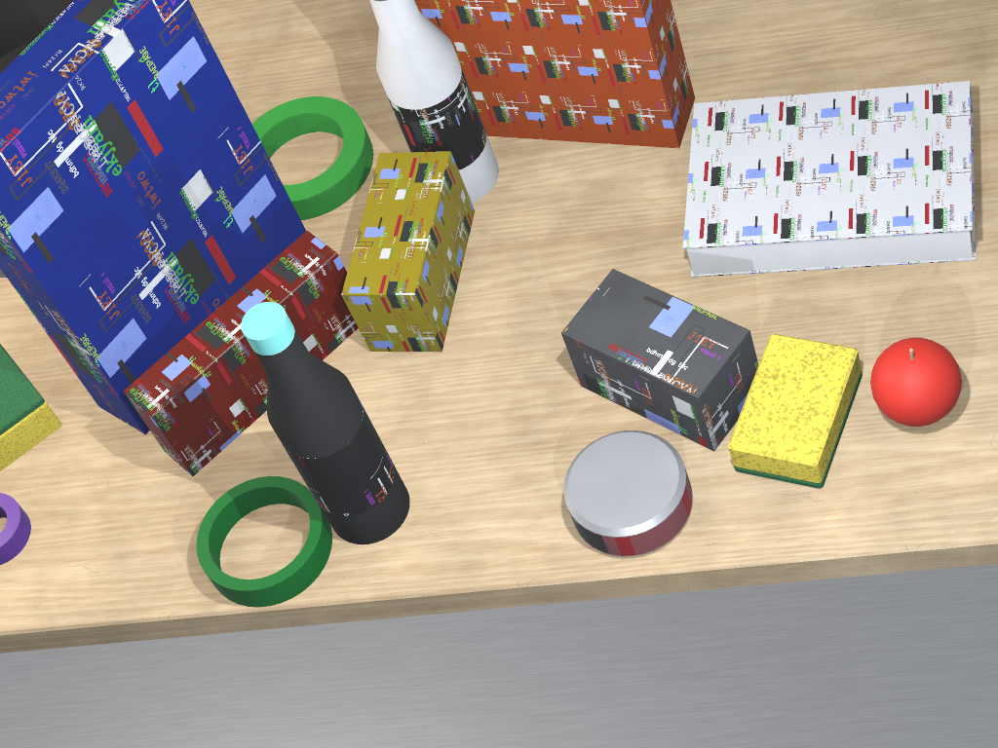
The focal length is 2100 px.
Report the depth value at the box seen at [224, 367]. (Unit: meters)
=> 1.52 m
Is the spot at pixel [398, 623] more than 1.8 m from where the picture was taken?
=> yes
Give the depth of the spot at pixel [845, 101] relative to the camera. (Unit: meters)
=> 1.57 m
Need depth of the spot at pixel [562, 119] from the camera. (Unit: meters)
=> 1.64 m
